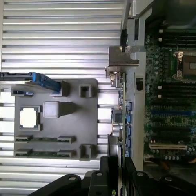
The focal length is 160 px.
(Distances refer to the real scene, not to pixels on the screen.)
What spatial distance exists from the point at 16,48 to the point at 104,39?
24.0 cm

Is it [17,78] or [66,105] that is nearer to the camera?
[17,78]

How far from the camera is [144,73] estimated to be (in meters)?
0.24

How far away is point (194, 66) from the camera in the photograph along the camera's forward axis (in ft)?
1.26

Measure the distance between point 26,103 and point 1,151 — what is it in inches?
5.82

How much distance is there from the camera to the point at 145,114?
38.9 centimetres

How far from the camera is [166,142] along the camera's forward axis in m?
0.38

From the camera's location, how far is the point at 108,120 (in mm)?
418

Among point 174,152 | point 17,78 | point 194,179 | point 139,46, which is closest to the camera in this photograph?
point 139,46

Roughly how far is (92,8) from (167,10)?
0.655 ft

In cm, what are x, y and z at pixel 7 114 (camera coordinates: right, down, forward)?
(-24.4, 4.4, 43.9)

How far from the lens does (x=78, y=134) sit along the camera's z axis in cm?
41.6

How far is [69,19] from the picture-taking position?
1.434 feet

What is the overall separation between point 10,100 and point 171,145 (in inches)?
17.06

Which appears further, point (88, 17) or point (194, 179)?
point (88, 17)

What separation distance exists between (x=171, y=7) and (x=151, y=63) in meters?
0.12

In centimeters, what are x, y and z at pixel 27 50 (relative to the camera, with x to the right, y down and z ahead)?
(-19.2, -13.0, 44.3)

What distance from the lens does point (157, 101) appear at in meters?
0.39

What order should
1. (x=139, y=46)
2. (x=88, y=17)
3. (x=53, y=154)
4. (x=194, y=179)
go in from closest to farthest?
(x=139, y=46) → (x=194, y=179) → (x=53, y=154) → (x=88, y=17)

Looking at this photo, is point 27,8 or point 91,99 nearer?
point 91,99

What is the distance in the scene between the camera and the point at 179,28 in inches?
15.24

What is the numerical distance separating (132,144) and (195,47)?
305mm

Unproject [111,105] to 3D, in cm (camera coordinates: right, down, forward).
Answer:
(3.6, 2.1, 41.9)
